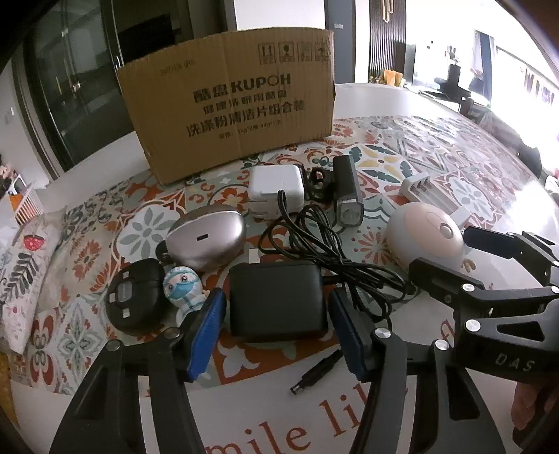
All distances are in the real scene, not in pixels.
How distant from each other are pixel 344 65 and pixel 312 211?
3.575m

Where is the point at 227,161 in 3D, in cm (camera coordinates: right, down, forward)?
(-5.8, -8.8, 23.3)

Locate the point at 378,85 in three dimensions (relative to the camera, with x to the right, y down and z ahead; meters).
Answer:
(0.359, -0.542, 0.558)

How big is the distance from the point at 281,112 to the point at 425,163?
0.202 m

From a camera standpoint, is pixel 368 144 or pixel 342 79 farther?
pixel 342 79

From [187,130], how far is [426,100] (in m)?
0.767

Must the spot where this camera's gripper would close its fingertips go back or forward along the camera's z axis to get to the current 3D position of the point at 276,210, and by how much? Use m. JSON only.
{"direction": "forward", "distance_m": 0.039}

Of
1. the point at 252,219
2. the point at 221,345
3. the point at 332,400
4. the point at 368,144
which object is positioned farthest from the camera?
the point at 368,144

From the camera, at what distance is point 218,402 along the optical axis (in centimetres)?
9.6

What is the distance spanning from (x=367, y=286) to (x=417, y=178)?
14.5cm

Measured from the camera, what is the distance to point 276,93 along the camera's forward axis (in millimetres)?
191

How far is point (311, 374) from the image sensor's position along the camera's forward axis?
99mm

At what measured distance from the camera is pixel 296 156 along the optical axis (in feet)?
0.798

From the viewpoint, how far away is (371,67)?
1.826m

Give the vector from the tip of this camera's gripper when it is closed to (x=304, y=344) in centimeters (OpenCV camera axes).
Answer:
(1.7, 2.9, -1.3)

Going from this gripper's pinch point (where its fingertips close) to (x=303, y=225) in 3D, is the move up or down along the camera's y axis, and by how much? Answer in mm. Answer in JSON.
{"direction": "up", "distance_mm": 44}

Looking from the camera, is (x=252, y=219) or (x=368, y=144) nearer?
(x=252, y=219)

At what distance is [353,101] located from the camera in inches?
15.73

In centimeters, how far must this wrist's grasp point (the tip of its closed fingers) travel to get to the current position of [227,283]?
3.8

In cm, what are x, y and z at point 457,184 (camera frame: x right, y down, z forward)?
(23.6, -7.0, 20.2)

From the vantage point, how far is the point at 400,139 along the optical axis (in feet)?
0.897

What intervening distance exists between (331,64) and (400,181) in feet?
0.520

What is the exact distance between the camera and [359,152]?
9.65 inches

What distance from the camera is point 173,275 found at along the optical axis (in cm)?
12.4

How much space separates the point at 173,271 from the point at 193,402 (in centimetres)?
8.6

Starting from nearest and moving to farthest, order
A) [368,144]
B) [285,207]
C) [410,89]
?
[285,207] → [368,144] → [410,89]

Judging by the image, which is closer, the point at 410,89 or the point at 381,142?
the point at 381,142
